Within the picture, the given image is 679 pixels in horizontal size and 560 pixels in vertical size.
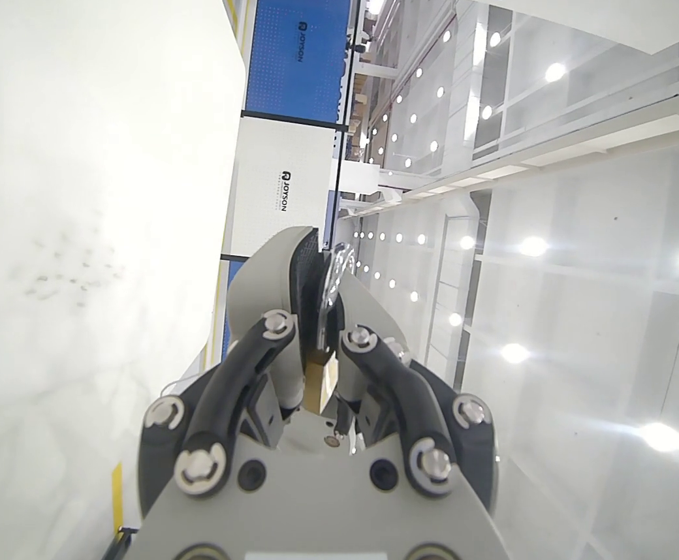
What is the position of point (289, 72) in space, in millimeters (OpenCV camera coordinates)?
(-481, -2014, 2839)

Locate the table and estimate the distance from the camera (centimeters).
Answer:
[71,273], 20.5 centimeters

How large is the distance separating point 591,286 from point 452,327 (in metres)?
3.599

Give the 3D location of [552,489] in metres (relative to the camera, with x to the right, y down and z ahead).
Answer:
(4.459, 4.399, 6.621)

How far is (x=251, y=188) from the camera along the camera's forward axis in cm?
304.7

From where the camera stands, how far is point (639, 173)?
4.953 m

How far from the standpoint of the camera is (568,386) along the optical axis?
20.617 ft

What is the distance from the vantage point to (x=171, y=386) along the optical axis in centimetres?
49.0

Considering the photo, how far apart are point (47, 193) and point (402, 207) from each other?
10380 mm

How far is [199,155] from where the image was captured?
42.2 cm

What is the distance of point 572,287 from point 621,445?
2.882 metres

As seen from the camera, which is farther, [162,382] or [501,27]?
[501,27]

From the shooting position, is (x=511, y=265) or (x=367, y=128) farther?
(x=367, y=128)

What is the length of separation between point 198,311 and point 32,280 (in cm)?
40.4

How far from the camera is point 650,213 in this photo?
4.863m

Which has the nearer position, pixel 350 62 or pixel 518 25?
pixel 350 62

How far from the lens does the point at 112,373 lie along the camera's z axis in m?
0.288

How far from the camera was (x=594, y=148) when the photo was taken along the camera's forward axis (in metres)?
4.953
